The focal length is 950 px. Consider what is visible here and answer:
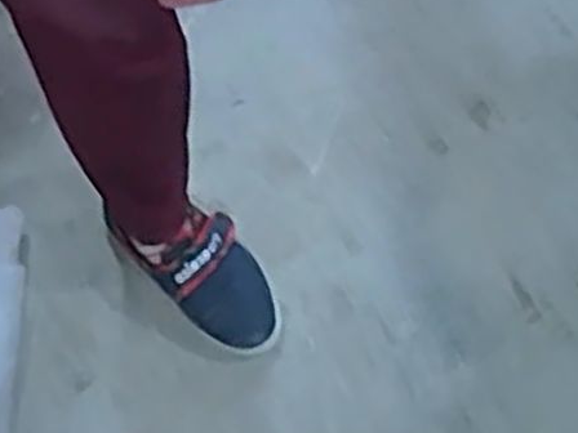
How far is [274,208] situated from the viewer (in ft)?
3.756

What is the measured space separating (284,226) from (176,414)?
0.770 ft

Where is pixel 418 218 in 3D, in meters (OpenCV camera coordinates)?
(0.149, 0.003, 1.103)

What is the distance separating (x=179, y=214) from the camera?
3.421ft

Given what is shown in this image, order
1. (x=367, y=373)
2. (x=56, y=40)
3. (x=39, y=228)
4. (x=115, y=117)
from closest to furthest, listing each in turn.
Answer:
1. (x=56, y=40)
2. (x=115, y=117)
3. (x=367, y=373)
4. (x=39, y=228)

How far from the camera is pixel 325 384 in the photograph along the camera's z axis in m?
1.058

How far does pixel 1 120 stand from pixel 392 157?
0.467 metres

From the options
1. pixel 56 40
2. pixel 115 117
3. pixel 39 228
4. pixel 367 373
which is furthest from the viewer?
pixel 39 228

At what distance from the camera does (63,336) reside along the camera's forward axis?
44.05 inches

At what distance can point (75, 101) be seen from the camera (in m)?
0.870

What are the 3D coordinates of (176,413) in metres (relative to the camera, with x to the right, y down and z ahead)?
(-0.113, 0.207, 1.073)

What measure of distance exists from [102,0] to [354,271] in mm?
501

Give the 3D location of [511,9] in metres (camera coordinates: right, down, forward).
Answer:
(0.279, -0.263, 1.173)

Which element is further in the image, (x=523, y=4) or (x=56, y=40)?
(x=523, y=4)

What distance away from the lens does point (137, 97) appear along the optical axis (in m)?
0.859

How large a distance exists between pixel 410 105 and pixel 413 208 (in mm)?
133

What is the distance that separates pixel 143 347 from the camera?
1.107 meters

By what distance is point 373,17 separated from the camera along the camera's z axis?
1213mm

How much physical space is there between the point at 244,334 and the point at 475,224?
282 mm

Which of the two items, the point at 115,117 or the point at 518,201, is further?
the point at 518,201

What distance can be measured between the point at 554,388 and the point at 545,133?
30.3cm

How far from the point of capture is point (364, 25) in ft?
3.977
